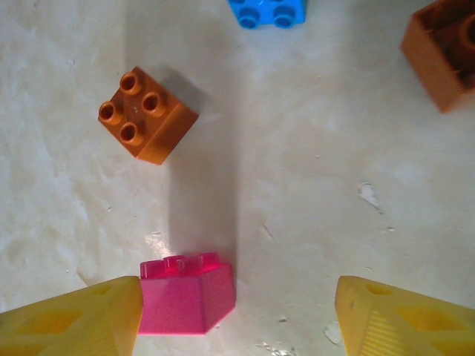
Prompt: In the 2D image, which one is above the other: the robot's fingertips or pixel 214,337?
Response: the robot's fingertips

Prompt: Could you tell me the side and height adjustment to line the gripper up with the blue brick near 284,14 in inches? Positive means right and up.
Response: (0.8, 3.2)

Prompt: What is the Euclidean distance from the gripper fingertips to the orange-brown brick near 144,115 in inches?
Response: 3.3

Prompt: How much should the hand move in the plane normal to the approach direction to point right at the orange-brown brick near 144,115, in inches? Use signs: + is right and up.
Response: (-1.6, 1.7)

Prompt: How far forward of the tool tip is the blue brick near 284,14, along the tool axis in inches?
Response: 2.8

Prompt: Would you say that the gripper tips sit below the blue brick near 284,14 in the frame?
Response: yes

